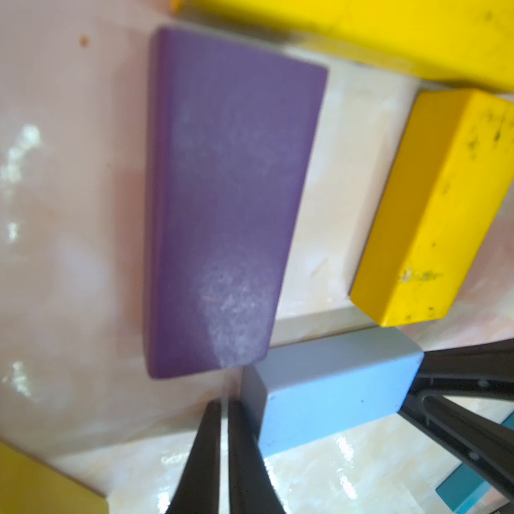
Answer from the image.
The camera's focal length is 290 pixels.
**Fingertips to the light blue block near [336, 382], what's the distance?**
Approximately 37 millimeters.

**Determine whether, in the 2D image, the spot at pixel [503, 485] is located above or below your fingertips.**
Below.

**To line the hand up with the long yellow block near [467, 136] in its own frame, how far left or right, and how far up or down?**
Right: 55 millimeters, up: 80 millimeters.

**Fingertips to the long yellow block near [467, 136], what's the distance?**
Approximately 98 millimeters.

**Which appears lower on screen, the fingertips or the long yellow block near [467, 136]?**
The fingertips.

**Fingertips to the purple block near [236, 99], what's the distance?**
Approximately 89 millimeters.

